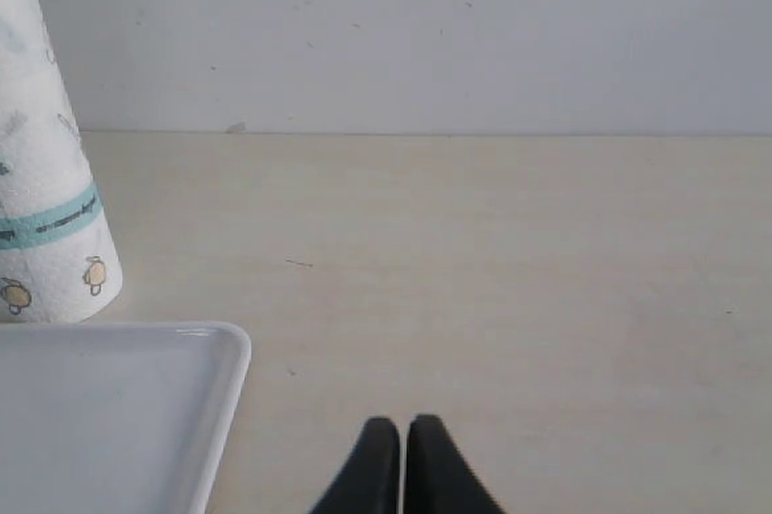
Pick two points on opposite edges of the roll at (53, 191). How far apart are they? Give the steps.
Physical size ≈ 16.0 cm
Endpoints: (53, 53), (53, 320)
Size in pixels = 320 - 53 = 267 px
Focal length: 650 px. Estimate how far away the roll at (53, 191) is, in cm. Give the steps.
Depth = focal length × physical size / size in pixels = 650 × 16.0 / 267 = 39.0 cm
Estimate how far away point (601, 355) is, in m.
0.392
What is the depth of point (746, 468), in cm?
32.4
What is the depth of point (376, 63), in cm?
61.7
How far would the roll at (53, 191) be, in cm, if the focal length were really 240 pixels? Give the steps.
Depth = focal length × physical size / size in pixels = 240 × 16.0 / 267 = 14.4 cm
